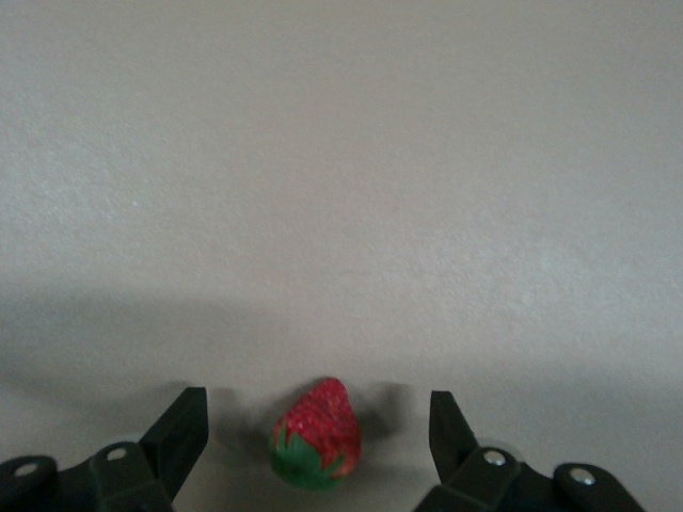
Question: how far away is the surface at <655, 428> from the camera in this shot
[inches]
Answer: approximately 6.8 inches

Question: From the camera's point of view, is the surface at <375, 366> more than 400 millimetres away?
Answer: no

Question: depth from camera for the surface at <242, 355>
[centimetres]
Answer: approximately 15.8 centimetres

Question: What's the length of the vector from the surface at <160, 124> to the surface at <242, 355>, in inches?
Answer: approximately 3.8 inches

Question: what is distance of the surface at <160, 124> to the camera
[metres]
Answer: approximately 0.161 metres

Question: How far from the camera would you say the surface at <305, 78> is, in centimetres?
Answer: approximately 16.9 centimetres

